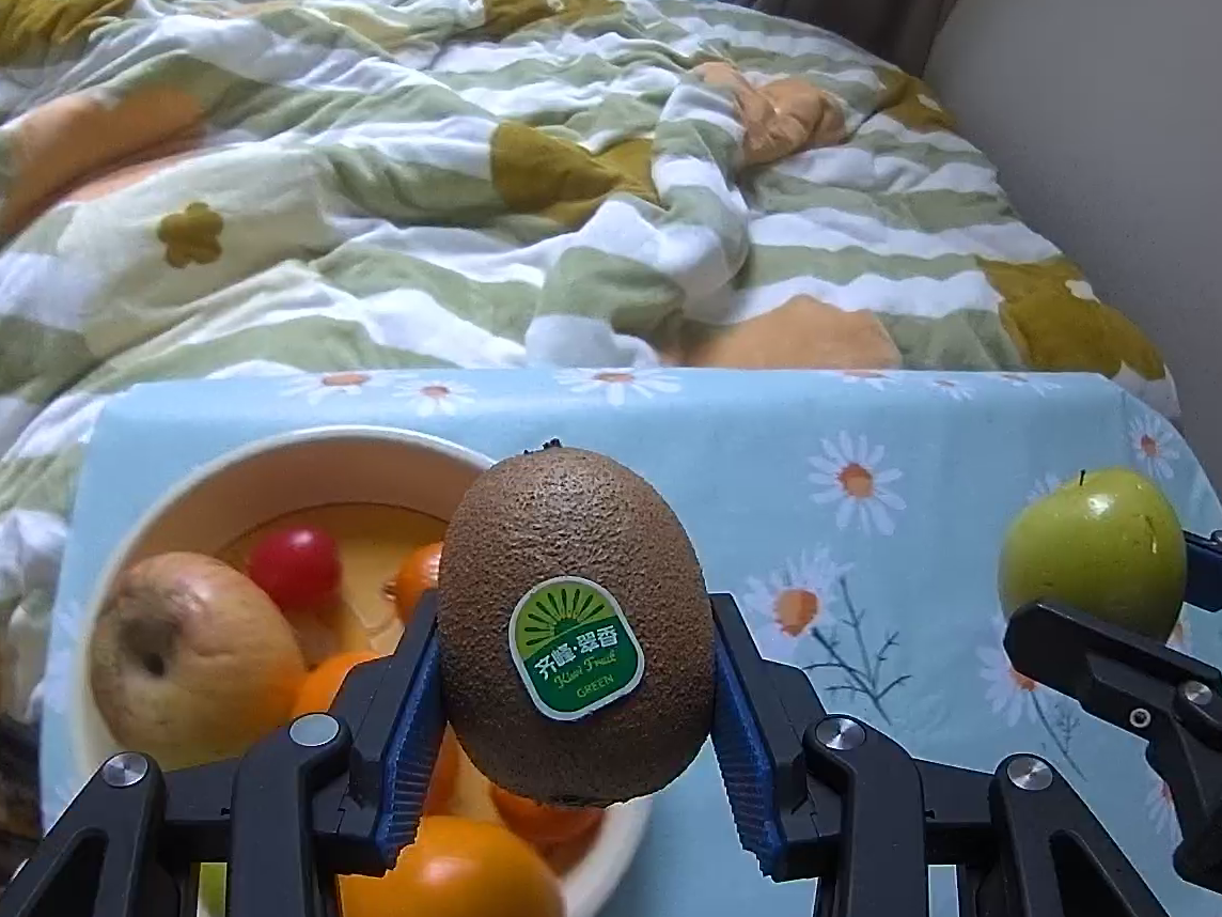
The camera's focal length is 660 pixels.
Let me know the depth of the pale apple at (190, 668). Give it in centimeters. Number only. 14.8
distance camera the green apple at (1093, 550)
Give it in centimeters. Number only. 11.0
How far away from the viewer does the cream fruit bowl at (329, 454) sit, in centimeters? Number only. 23.0
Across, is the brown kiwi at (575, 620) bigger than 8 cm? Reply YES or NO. NO
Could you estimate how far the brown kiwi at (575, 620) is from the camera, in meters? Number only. 0.096
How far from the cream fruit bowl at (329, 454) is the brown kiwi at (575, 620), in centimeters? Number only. 16.4
